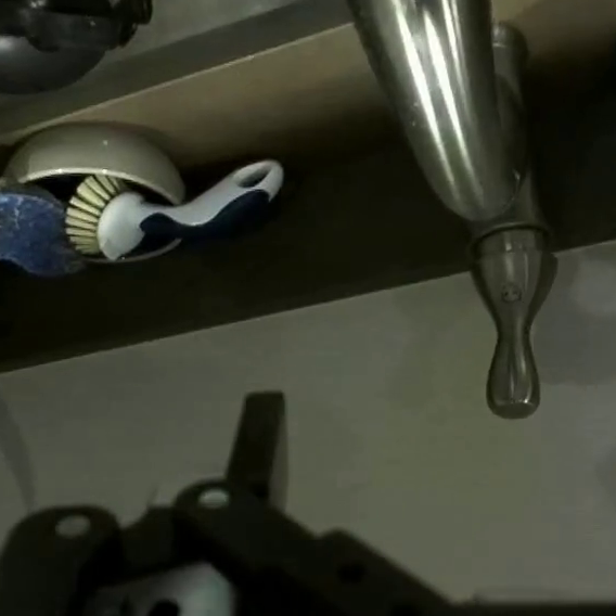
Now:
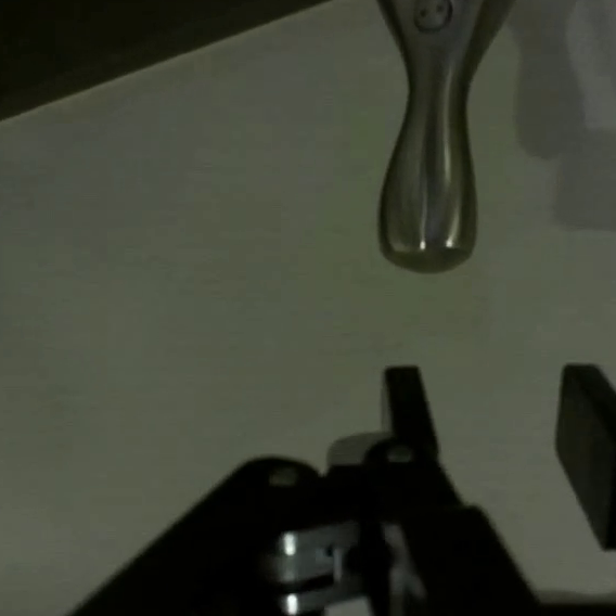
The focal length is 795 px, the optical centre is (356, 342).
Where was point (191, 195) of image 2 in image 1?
[307, 393]
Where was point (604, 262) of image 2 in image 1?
[587, 448]
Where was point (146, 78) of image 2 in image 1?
[281, 317]
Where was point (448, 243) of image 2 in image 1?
[525, 401]
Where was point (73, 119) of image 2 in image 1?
[223, 339]
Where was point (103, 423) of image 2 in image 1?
hidden
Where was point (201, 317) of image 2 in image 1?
[307, 475]
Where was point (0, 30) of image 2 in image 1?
[182, 279]
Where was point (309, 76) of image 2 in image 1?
[397, 325]
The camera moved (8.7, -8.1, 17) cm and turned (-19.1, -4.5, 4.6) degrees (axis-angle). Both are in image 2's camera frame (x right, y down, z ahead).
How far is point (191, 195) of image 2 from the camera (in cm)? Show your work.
Match in image 1: (307, 393)
Lens distortion: small
With the camera's turn undone = (307, 393) rotated by (19.1, 4.5, -4.6) degrees = (363, 124)
Shift in x = 363 - 191 = 172 px
Pixels from centre = 363 - 356 = 7 px
Depth = (focal length * move right - pixels from centre * move ahead) / shift = (795 * 8.7 - 7 * 17) / 172 = (6916.5 - 119) / 172 = 6797.5 / 172 = 39.5 cm
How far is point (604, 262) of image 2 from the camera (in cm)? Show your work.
Match in image 1: (587, 448)
Lens distortion: small
With the camera's turn undone = (587, 448) rotated by (19.1, 4.5, -4.6) degrees = (658, 157)
Shift in y = 157 - 262 = -105 px
Pixels from centre = 157 - 342 = -185 px
Depth = (focal length * move down - pixels from centre * move ahead) / shift = (795 * (-8.1) - (-185) * 17) / (-105) = (-6439.5 - (-3145)) / (-105) = -3294.5 / (-105) = 31.4 cm
